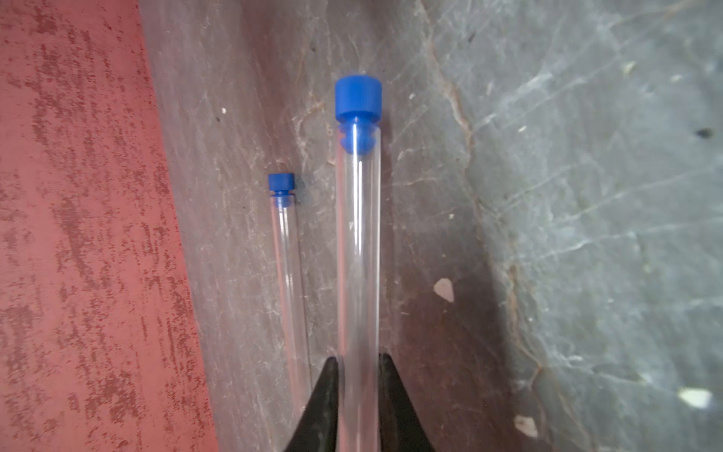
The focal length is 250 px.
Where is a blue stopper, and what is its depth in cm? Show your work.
Location: (357, 90)
Endpoints: (335, 98), (381, 98)
Apparent size = 381 − 335 = 46 px
Physical size ≈ 1.5 cm
Distance = focal length × physical size ÷ apparent size = 250 × 1.5 ÷ 46 = 8.2 cm
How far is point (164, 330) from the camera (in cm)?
42.8
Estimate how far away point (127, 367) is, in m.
0.389
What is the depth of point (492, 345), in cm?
9.2
